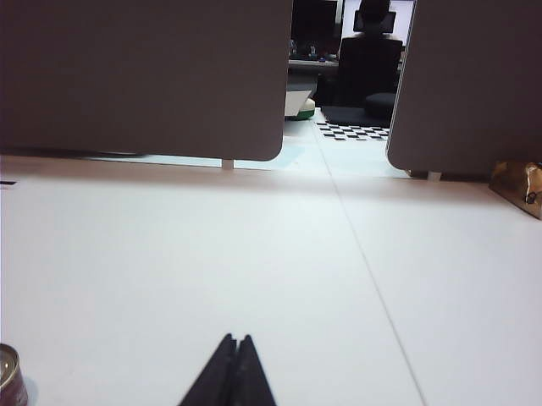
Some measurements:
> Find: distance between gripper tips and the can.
My estimate: 23.4 cm.
